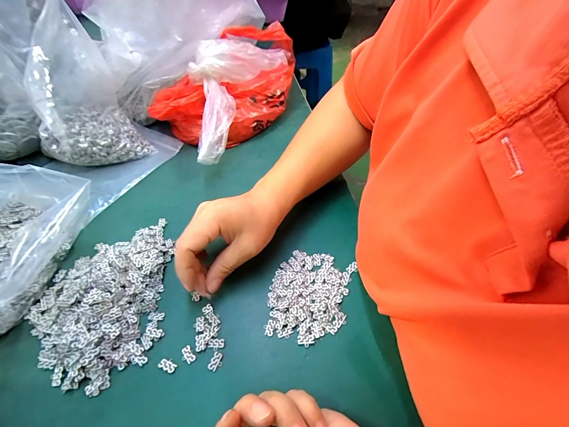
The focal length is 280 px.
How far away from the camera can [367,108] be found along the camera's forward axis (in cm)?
29.2

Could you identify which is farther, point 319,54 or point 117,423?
point 319,54

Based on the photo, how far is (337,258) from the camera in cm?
31.7

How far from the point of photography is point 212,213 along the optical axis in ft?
0.838

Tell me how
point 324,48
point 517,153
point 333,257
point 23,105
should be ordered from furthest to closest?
point 324,48, point 23,105, point 333,257, point 517,153

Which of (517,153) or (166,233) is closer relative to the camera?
(517,153)

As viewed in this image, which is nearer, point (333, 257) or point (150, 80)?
point (333, 257)

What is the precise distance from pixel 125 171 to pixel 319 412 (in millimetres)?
390

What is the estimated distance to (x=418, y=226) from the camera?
0.196 m

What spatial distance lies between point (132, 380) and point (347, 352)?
0.623ft

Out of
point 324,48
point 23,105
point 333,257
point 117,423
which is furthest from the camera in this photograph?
point 324,48

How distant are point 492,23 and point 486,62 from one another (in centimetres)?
2.1

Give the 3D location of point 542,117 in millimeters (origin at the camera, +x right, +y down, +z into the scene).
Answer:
(104, -39, 115)

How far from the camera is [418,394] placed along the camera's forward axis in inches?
7.18

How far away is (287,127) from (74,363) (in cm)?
39.6

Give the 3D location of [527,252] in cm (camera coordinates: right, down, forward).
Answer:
(10.1, 1.6, 11.8)

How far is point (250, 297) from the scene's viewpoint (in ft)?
0.959

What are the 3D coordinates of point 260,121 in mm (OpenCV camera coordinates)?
(-37, -143, 442)

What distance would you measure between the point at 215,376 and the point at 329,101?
31.1 cm

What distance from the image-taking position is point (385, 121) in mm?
232

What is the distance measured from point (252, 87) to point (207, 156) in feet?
0.502

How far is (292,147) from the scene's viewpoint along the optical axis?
1.113 feet

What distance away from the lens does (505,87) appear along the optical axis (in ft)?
0.413
